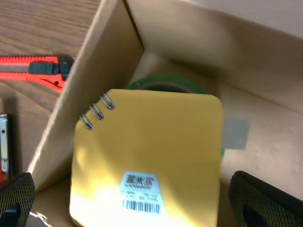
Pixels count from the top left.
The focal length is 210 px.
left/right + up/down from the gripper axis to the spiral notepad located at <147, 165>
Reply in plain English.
You point straight at the spiral notepad located at <147, 165> after moving 0.9 cm to the right and 0.1 cm up.
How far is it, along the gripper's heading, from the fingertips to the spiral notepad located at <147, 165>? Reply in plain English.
For the fingertips to be even with the spiral notepad located at <147, 165>, the arm must advance 1.6 cm.
